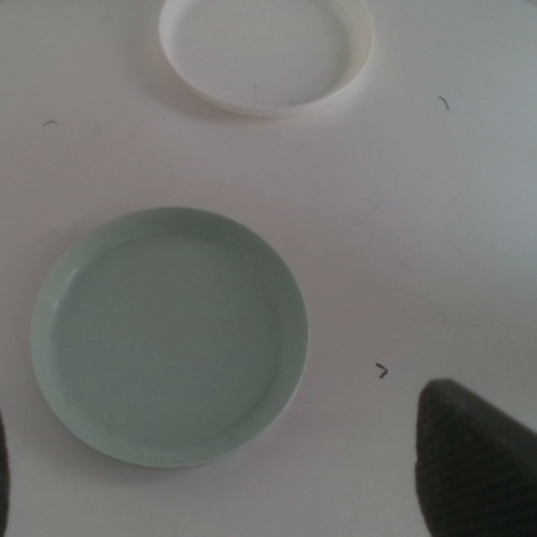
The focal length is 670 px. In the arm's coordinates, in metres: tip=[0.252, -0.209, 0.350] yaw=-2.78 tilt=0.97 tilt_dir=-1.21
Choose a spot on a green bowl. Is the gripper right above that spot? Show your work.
Green bowl: at (209, 463)
Spot straight below the gripper: below the image
Error right in the image ≈ -0.001 m
Error up in the image ≈ 0.097 m
Image right, in the arm's axes = (cos(yaw), sin(yaw)) = (cos(-2.78), sin(-2.78)) = (-0.935, -0.354)
Image up, in the arm's axes = (-sin(yaw), cos(yaw)) = (0.354, -0.935)
Move = error right · image right + error up · image up = -0.001 · (-0.935, -0.354) + 0.097 · (0.354, -0.935) = (0.035, -0.090) m
New position = tip + move = (0.252, -0.209) + (0.035, -0.090) = (0.287, -0.299) m
Distance to move = √(0.035² + (-0.090)²) = 0.097 m
Lined up (within 0.02 m)? 0.097 ≥ 0.02, so no
